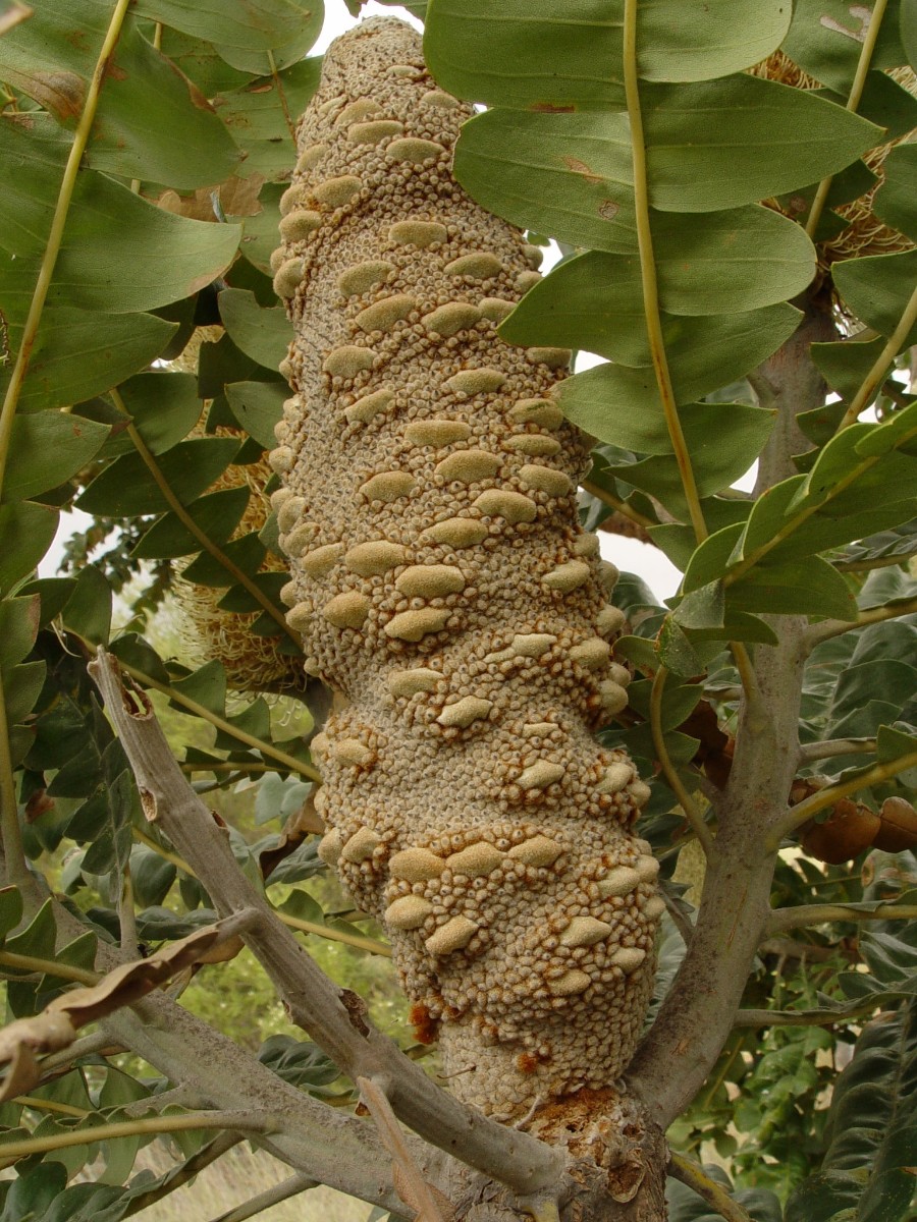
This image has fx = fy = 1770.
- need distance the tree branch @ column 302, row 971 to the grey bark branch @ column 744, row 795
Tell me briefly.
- Roughly 17.9 cm in a straight line.
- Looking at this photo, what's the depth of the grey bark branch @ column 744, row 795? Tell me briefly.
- It's about 50.3 cm away.
